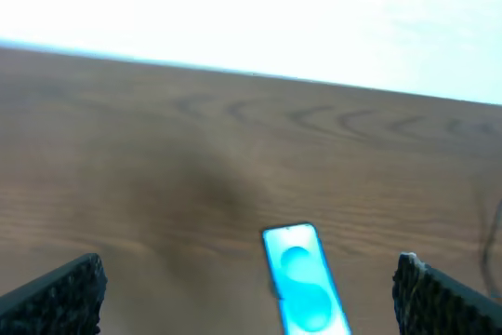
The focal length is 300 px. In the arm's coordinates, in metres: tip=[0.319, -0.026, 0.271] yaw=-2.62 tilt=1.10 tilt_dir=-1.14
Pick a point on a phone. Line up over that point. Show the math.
Phone: pixel (304, 278)
Where the gripper would land: below the picture
Gap right in the picture ≈ 0.112 m
Gap up in the picture ≈ 0.081 m
Picture right, in the arm's axes = (cos(yaw), sin(yaw)) = (cos(-2.62), sin(-2.62)) = (-0.867, -0.498)
Picture up, in the arm's axes = (-sin(yaw), cos(yaw)) = (0.498, -0.867)
Move = gap right × picture right + gap up × picture up = 0.112 × (-0.867, -0.498) + 0.081 × (0.498, -0.867) = (-0.057, -0.126) m
Goal = tip + move = (0.319, -0.026) + (-0.057, -0.126) = (0.262, -0.152) m
Distance to move = √((-0.057)² + (-0.126)²) = 0.138 m
Lined up before the move (within 0.02 m)? 0.138 ≥ 0.02, so no
